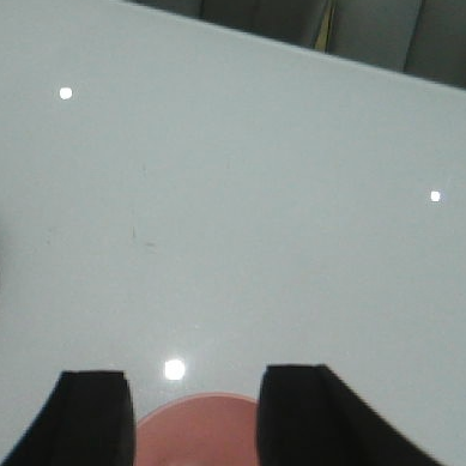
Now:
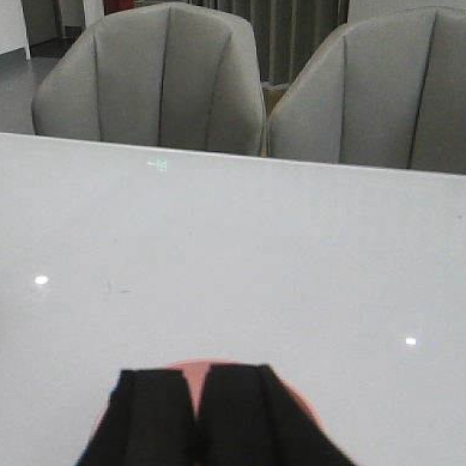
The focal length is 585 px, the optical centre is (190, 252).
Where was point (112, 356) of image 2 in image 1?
[135, 333]
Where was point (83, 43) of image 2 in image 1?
out of view
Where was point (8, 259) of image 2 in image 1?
[27, 178]
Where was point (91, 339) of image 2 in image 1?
[111, 304]
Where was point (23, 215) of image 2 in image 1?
[44, 112]
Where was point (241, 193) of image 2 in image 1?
[290, 109]
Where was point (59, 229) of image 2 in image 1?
[83, 140]
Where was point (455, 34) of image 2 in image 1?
out of view
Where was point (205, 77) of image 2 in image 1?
out of view
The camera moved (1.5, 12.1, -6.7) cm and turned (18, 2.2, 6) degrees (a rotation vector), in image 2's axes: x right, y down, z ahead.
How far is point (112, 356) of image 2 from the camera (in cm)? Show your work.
In image 1: (135, 333)
Lens distortion: small
With the camera's turn undone = (135, 333) rotated by (-18, -2.2, -6) degrees = (125, 544)
Disparity in y = 544 - 356 = 188 px
Pixels from centre = 544 - 252 = 292 px
Depth = (focal length * move down - pixels from centre * move ahead) / disparity = (585 * 12.1 - 292 * (-6.7)) / 188 = (7078.5 - (-1956.4)) / 188 = 9034.9 / 188 = 48.1 cm
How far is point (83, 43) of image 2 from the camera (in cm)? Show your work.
In image 1: out of view, so can't triangulate
Depth ≈ 119.1 cm
